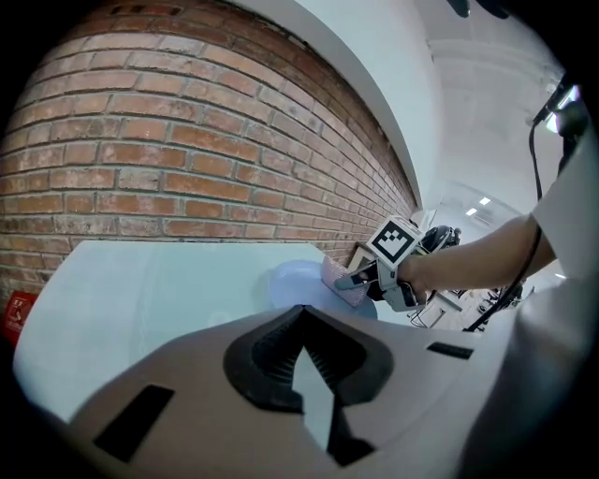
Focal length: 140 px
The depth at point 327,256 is 33.0 cm.
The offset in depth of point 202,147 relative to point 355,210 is -51.6 cm.
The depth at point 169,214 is 28.4 cm.
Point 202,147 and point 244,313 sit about 38.1 cm from each other.
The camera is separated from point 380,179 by 82.3 cm.
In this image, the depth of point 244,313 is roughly 21.6 cm.
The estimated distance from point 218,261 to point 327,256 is 26.5 cm.
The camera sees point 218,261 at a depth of 31.7 cm.
